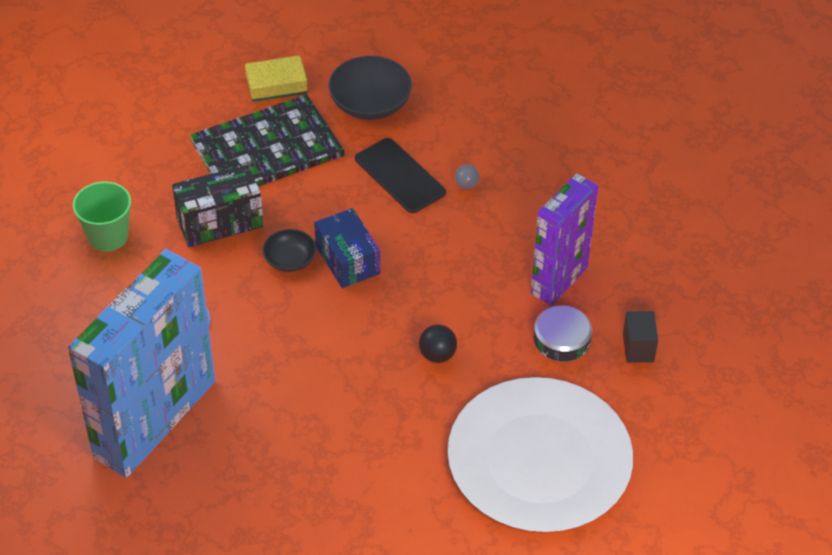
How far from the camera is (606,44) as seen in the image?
306.8 centimetres

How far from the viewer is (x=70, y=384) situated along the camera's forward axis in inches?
102.12

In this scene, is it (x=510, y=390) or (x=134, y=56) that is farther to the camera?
(x=134, y=56)

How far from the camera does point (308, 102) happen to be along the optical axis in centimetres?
295.0

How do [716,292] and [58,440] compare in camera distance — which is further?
[716,292]

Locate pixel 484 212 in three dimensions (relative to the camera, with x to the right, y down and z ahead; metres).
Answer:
(0.109, -0.102, 2.817)

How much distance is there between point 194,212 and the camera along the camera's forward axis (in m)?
2.710

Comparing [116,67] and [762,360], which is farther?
[116,67]

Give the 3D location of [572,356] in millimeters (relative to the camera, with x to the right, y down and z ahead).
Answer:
(229, 116, 2618)

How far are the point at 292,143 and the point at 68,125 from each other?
375 mm

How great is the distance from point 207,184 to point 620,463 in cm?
76.8

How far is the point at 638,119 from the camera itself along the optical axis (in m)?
2.953

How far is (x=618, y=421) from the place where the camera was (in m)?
2.539

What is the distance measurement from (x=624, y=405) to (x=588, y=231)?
0.271 meters

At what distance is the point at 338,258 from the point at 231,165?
0.296 meters

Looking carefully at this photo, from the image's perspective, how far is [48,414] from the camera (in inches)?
100.79

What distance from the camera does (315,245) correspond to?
273.9 cm
